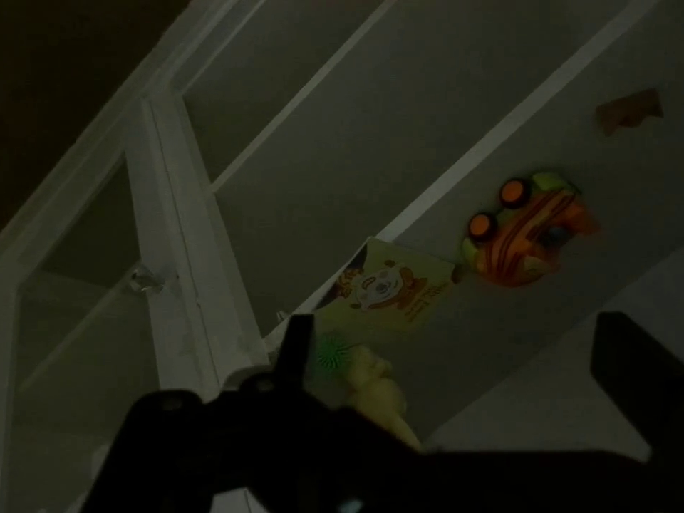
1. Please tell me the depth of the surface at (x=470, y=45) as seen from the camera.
0.690 metres
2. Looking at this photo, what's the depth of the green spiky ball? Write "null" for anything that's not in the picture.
0.541 metres
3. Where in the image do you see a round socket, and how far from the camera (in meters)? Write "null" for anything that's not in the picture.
null
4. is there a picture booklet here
yep
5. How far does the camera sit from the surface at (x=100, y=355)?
0.738 metres
